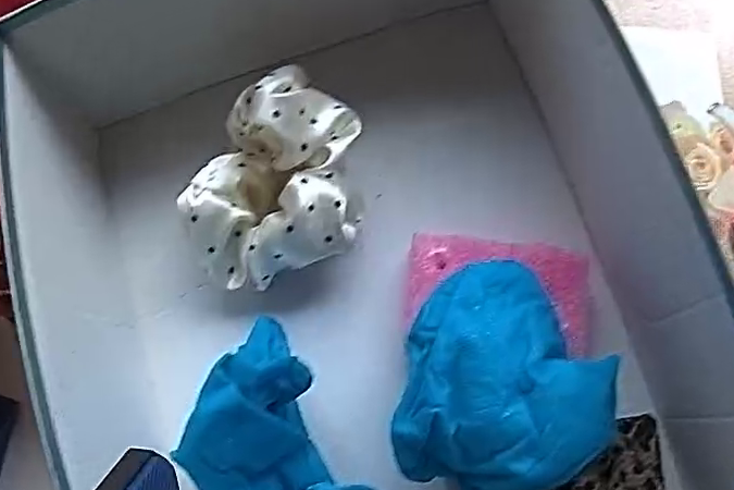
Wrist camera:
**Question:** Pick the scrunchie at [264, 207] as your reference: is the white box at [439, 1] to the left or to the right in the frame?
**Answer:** Right.

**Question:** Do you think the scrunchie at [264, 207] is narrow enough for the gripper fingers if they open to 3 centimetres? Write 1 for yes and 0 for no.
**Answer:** 0

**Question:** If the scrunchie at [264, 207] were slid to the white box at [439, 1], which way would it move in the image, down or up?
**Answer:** Up.

